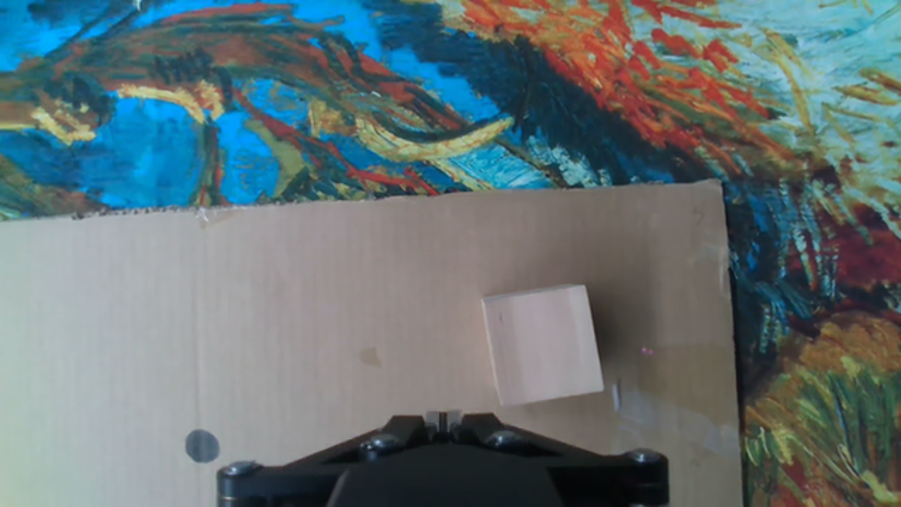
depth to the small tan wooden cube at (542, 344): 36.0 centimetres
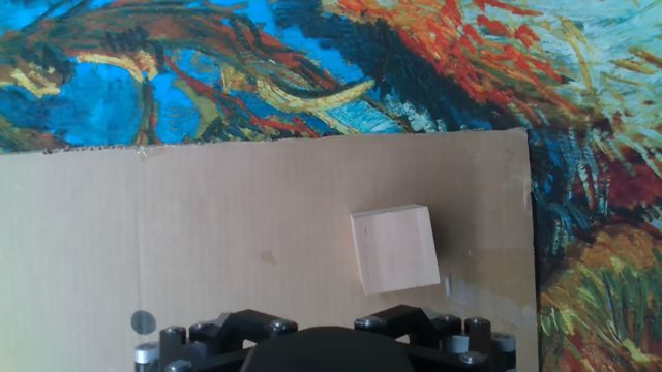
depth to the small tan wooden cube at (394, 242): 36.0 centimetres
